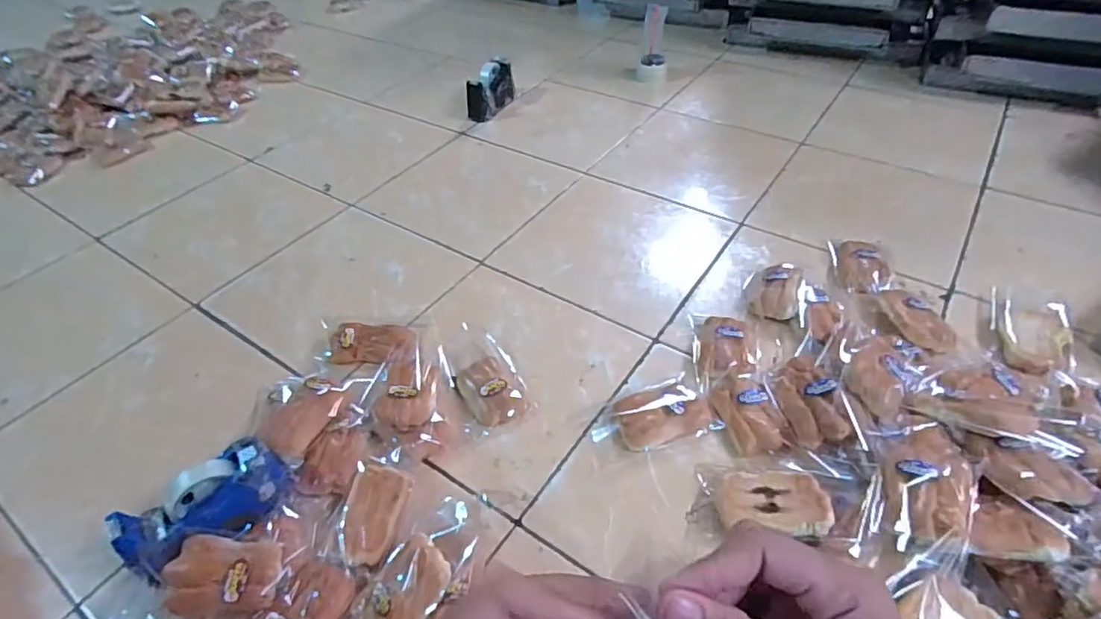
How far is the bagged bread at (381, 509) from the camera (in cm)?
77.9
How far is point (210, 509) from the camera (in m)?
0.72
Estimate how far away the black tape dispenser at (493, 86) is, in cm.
165.3
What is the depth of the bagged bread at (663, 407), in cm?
89.2
